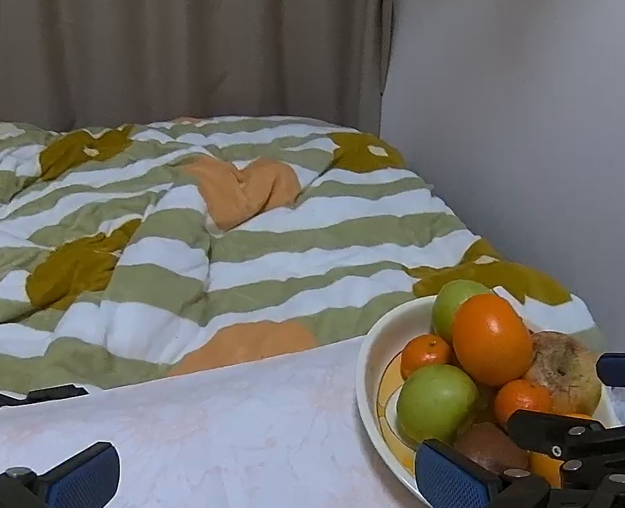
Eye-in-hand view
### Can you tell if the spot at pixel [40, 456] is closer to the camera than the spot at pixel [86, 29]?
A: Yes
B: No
A

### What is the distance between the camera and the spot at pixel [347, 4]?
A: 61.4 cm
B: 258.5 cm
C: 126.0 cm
C

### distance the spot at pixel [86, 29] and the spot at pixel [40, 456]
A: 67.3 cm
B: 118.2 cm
B

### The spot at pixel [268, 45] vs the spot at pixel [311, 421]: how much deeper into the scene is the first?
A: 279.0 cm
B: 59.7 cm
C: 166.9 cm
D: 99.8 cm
D

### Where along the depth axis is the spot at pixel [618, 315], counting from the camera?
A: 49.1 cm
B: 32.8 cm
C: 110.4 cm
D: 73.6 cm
D

